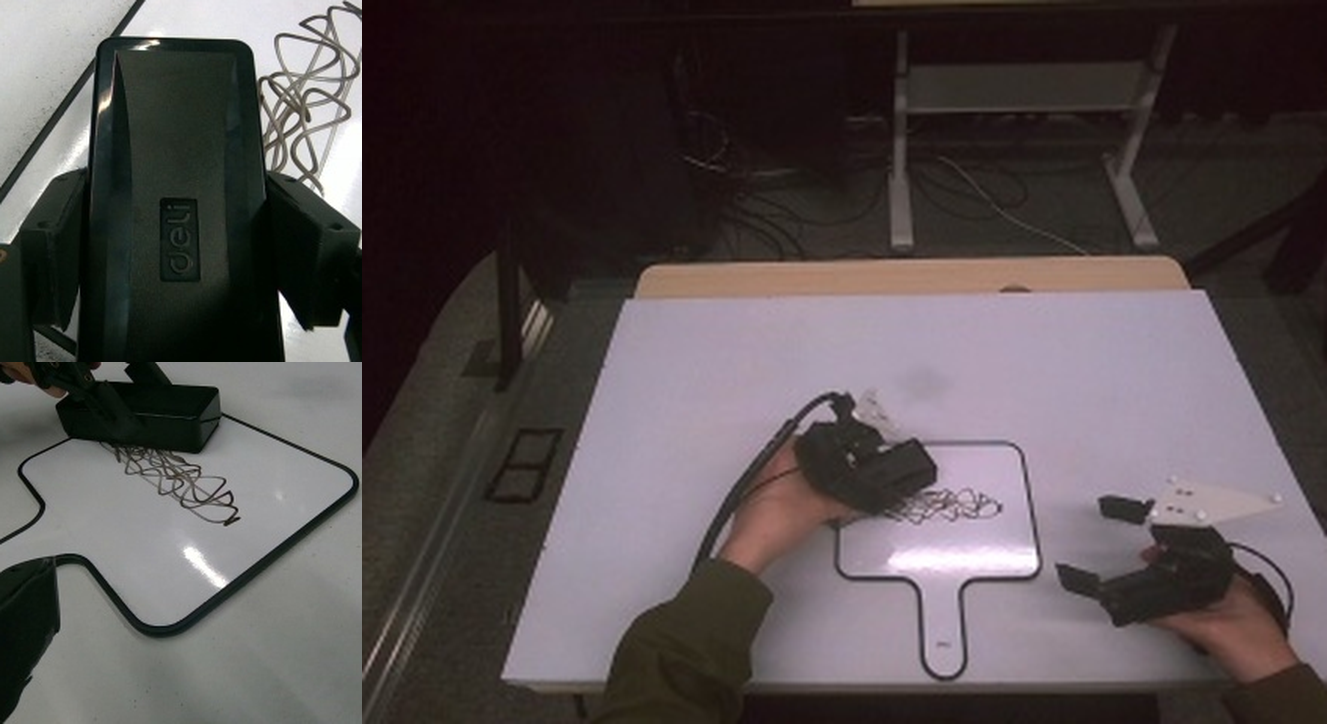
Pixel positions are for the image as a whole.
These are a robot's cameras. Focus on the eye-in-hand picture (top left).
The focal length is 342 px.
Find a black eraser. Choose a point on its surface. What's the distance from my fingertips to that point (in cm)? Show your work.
Where the fingertips would meet: at (171, 197), depth ≈ 11.4 cm
Black eraser: at (179, 213), depth ≈ 7.9 cm
Ahead = object depth - fingertip depth = 7.9 - 11.4 = -3.5 cm
Right of the fingertips ≈ -0.1 cm
Down from the fingertips ≈ 0.2 cm
Total distance = √(ahead² + right² + down²) = √((-3.5)² + (-0.1)² + 0.2²) = 3.5 cm
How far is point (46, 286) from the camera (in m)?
0.067
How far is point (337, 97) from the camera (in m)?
0.135
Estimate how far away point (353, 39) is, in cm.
14.4
